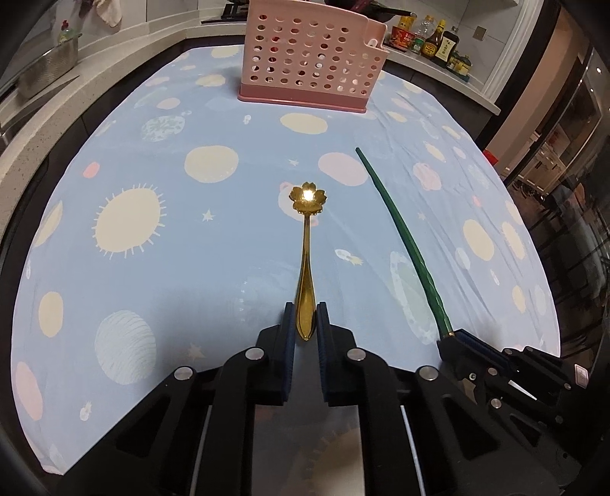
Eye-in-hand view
Prompt: Who is nearer to the camera, the gold spoon at (x=306, y=263) or the chopstick at (x=400, y=233)? Answer in JSON.
Response: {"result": "gold spoon"}

Prompt: Who is nearer to the camera, the basket at (x=309, y=57) or the blue patterned cloth at (x=153, y=248)? Answer in JSON.
Response: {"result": "blue patterned cloth"}

Prompt: Who is nearer to the camera, point (x=321, y=103) or point (x=195, y=329)? Answer in JSON.
Response: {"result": "point (x=195, y=329)"}

Prompt: Who is nearer to the camera, point (x=387, y=103) or point (x=328, y=289)? Answer in JSON.
Response: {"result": "point (x=328, y=289)"}

Prompt: Who is nearer to the camera, point (x=135, y=99) or point (x=379, y=102)? Answer in JSON.
Response: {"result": "point (x=135, y=99)"}

Prompt: what is distance of point (x=187, y=76) to the camera
(in centimetres) No need to be exact. Answer in JSON.
Response: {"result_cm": 28}

